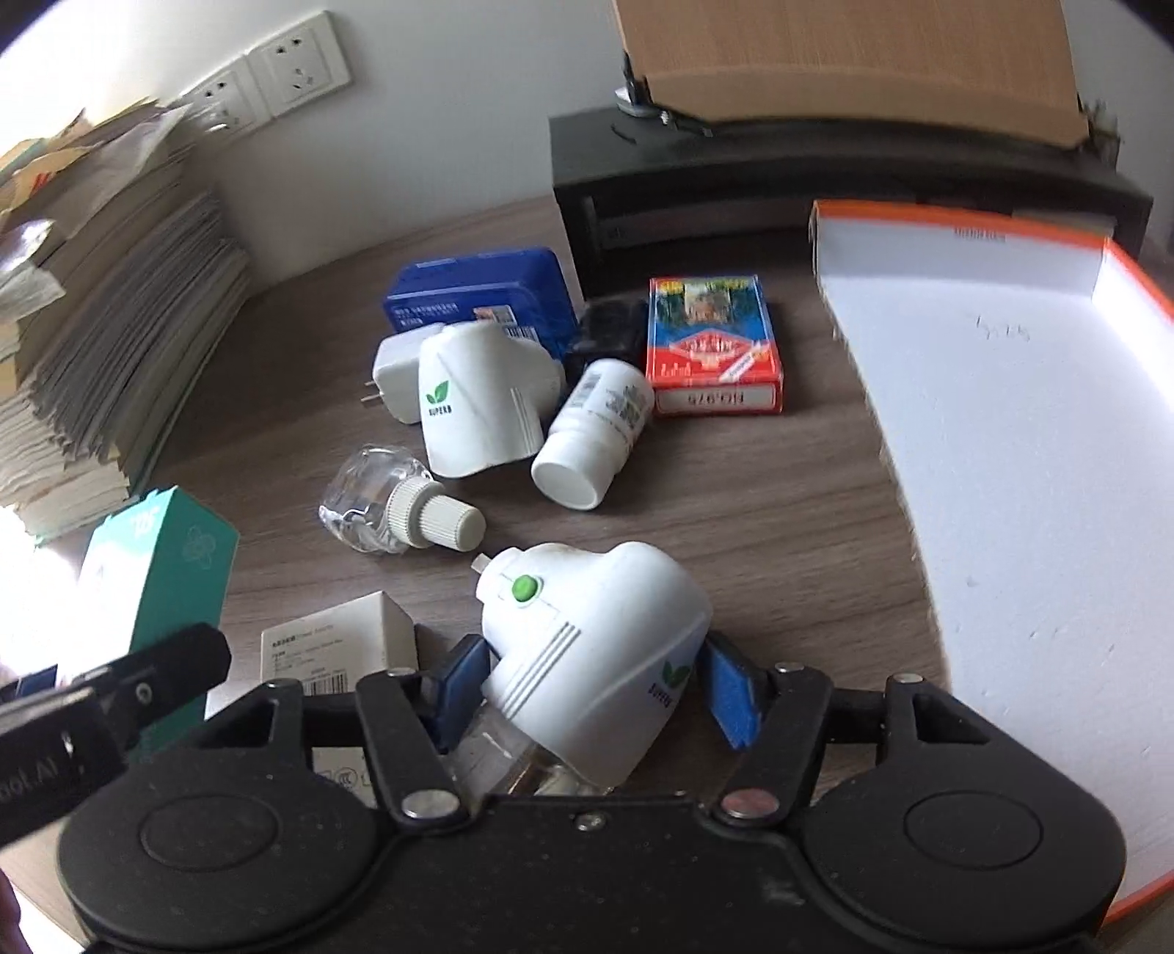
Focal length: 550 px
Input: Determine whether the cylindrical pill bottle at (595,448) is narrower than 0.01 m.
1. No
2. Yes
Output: 1. No
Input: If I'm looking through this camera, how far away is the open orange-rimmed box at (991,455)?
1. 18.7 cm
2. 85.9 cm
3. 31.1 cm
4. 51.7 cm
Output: 1. 18.7 cm
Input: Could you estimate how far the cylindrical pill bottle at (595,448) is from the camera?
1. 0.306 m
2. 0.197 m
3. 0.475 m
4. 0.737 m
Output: 2. 0.197 m
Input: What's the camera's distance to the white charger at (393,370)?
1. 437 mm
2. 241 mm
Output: 2. 241 mm
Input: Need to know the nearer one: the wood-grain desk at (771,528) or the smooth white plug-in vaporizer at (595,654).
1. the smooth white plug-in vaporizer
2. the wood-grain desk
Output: 1. the smooth white plug-in vaporizer
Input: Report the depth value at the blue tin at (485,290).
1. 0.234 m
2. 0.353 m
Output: 1. 0.234 m
